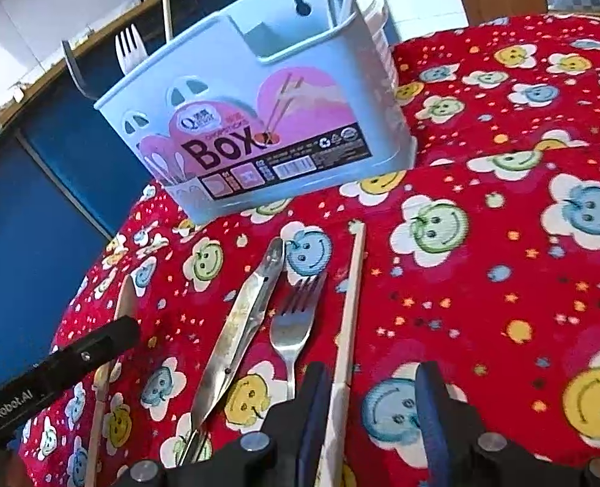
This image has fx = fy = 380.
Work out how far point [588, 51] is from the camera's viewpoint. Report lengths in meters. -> 0.217 m
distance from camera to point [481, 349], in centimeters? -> 12.2 cm
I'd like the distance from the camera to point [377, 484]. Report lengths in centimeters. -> 10.8 cm
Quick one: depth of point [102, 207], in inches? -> 25.0 in
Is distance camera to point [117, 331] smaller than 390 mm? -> yes
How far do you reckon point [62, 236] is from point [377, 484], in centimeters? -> 66.8 cm
